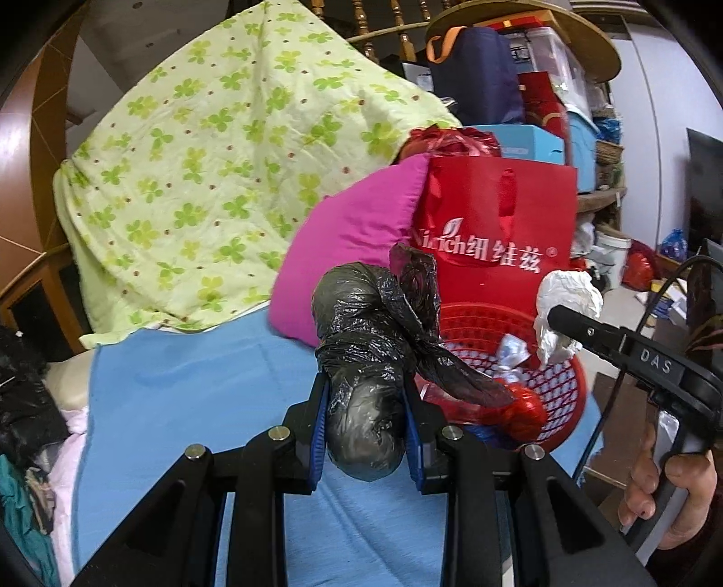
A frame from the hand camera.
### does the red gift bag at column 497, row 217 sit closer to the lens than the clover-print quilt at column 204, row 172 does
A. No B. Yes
B

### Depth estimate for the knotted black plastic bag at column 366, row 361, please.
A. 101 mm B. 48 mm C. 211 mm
A

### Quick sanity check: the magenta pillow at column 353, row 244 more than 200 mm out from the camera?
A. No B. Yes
B

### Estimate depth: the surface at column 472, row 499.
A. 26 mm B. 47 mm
B

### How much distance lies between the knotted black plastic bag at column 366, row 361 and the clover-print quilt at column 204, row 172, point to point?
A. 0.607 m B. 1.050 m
B

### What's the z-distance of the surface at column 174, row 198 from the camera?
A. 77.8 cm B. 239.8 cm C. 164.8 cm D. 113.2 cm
A

